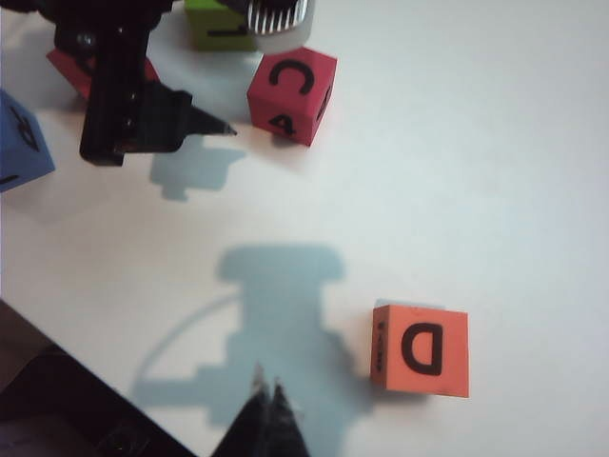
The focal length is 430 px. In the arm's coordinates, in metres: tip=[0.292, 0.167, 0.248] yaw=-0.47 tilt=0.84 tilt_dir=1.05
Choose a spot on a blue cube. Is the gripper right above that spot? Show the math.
Blue cube: at (26, 161)
Where the gripper would land: (281, 368)
Offset right in the picture ~ -0.183 m
Offset up in the picture ~ 0.136 m
Picture right, in the arm's axes = (cos(yaw), sin(yaw)) = (cos(-0.47), sin(-0.47)) = (0.892, -0.453)
Picture up, in the arm's axes = (-sin(yaw), cos(yaw)) = (0.453, 0.892)
Move = offset right * picture right + offset up * picture up = -0.183 * (0.892, -0.453) + 0.136 * (0.453, 0.892) = (-0.102, 0.204) m
Target = tip + move = (0.292, 0.167) + (-0.102, 0.204) = (0.190, 0.371) m
Length of the move = sqrt((-0.102)**2 + 0.204**2) = 0.228 m
Lined up (within 0.02 m)? 0.228 >= 0.02, so no
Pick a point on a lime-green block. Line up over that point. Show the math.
Lime-green block: at (219, 28)
Where the gripper would land: (281, 368)
Offset right in the picture ~ -0.057 m
Offset up in the picture ~ 0.251 m
Picture right, in the arm's axes = (cos(yaw), sin(yaw)) = (cos(-0.47), sin(-0.47)) = (0.892, -0.453)
Picture up, in the arm's axes = (-sin(yaw), cos(yaw)) = (0.453, 0.892)
Move = offset right * picture right + offset up * picture up = -0.057 * (0.892, -0.453) + 0.251 * (0.453, 0.892) = (0.063, 0.250) m
Target = tip + move = (0.292, 0.167) + (0.063, 0.250) = (0.355, 0.417) m
Length of the move = sqrt(0.063**2 + 0.250**2) = 0.258 m
Lined up before the move (within 0.02 m)? 0.258 >= 0.02, so no
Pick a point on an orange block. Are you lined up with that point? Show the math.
Orange block: at (420, 343)
Where the gripper would land: (281, 368)
Offset right in the picture ~ 0.085 m
Offset up in the picture ~ 0.018 m
Picture right, in the arm's axes = (cos(yaw), sin(yaw)) = (cos(-0.47), sin(-0.47)) = (0.892, -0.453)
Picture up, in the arm's axes = (-sin(yaw), cos(yaw)) = (0.453, 0.892)
Move = offset right * picture right + offset up * picture up = 0.085 * (0.892, -0.453) + 0.018 * (0.453, 0.892) = (0.084, -0.022) m
Target = tip + move = (0.292, 0.167) + (0.084, -0.022) = (0.376, 0.145) m
Length of the move = sqrt(0.084**2 + (-0.022)**2) = 0.087 m
Lined up (within 0.02 m)? 0.087 >= 0.02, so no
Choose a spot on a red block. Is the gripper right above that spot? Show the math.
Red block: at (290, 89)
Where the gripper would land: (281, 368)
Offset right in the picture ~ 0.000 m
Offset up in the picture ~ 0.187 m
Picture right, in the arm's axes = (cos(yaw), sin(yaw)) = (cos(-0.47), sin(-0.47)) = (0.892, -0.453)
Picture up, in the arm's axes = (-sin(yaw), cos(yaw)) = (0.453, 0.892)
Move = offset right * picture right + offset up * picture up = 0.000 * (0.892, -0.453) + 0.187 * (0.453, 0.892) = (0.085, 0.167) m
Target = tip + move = (0.292, 0.167) + (0.085, 0.167) = (0.377, 0.334) m
Length of the move = sqrt(0.085**2 + 0.167**2) = 0.187 m
Lined up (within 0.02 m)? 0.187 >= 0.02, so no
